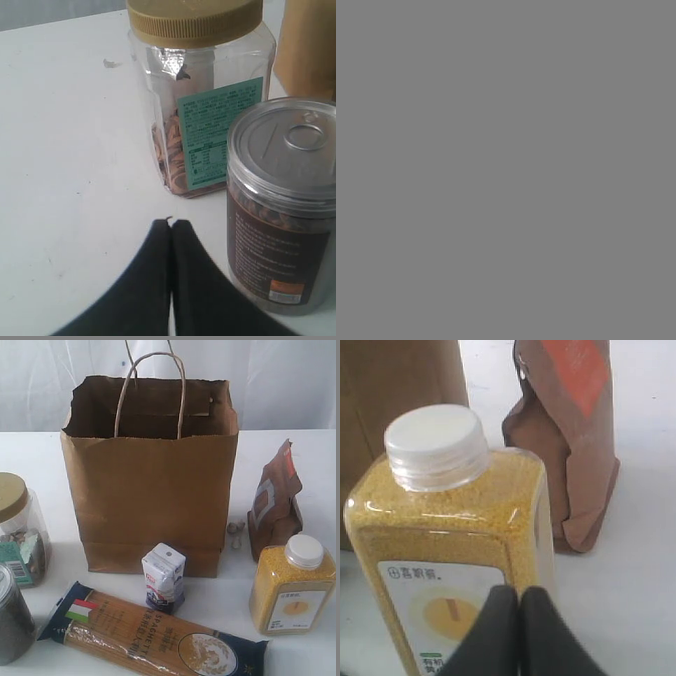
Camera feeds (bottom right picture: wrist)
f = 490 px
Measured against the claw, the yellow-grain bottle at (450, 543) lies left.
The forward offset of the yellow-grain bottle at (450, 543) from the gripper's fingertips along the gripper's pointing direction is 80 millimeters.
